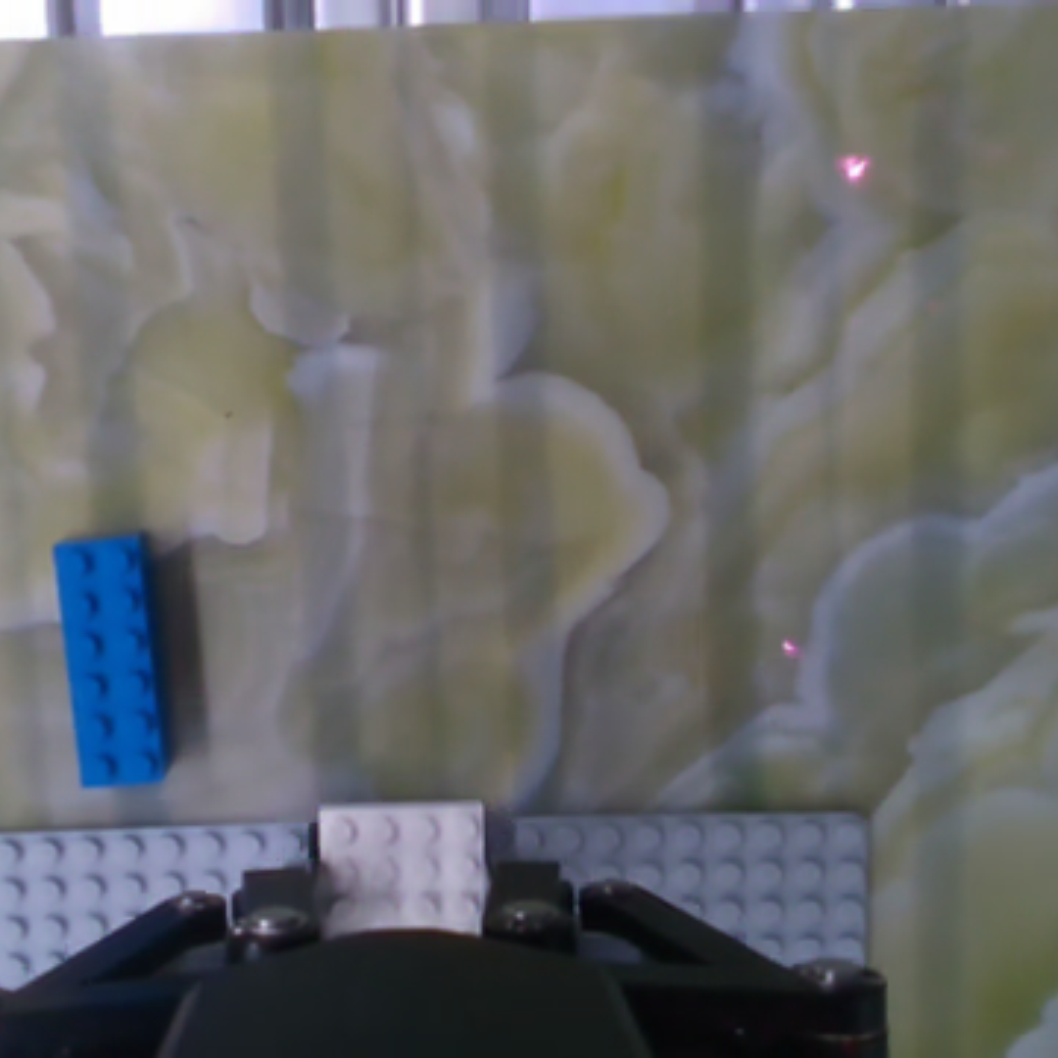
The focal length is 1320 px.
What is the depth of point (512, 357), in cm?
25.6
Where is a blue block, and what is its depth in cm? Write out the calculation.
Pixel: (119, 709)
Opposite edges: (98, 538), (128, 783)
Span in pixels = √((128 − 98)² + (783 − 538)²) = 247 px
Real span ≈ 4.8 cm
Distance from the camera = focal length × real span / span in pixels = 1320 × 4.8 / 247 = 25.7 cm
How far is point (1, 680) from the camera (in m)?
0.264
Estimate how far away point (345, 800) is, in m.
0.268
